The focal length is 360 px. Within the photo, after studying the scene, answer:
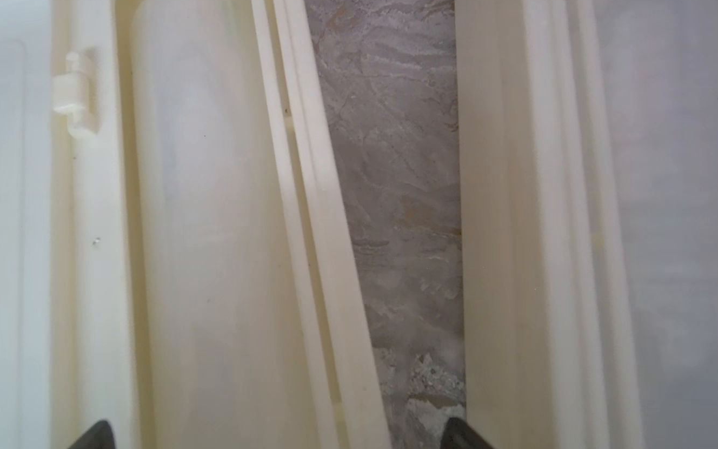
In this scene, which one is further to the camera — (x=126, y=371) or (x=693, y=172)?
(x=693, y=172)

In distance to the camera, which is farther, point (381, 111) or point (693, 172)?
point (381, 111)

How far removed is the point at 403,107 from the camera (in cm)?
20.6

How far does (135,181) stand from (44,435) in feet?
0.256

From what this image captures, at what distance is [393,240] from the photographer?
0.189m

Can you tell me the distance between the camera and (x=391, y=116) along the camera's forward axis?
0.205 metres

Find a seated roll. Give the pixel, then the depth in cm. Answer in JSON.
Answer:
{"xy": [210, 251], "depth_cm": 10.9}

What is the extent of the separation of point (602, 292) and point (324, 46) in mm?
175

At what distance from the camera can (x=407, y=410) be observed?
0.564ft

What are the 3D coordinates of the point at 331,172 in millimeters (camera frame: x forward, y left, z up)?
(114, 9, 15)

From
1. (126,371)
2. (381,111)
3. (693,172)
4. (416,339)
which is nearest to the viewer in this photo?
(126,371)

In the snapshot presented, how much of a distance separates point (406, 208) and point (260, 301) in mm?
105

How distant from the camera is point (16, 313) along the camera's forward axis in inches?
3.72

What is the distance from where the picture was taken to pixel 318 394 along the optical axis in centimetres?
10.0

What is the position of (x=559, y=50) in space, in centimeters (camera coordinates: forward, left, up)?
(12.7, -5.8, 4.9)

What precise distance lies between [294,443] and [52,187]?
0.108m

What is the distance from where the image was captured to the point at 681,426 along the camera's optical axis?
10.5 centimetres

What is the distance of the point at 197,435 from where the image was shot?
0.098 meters
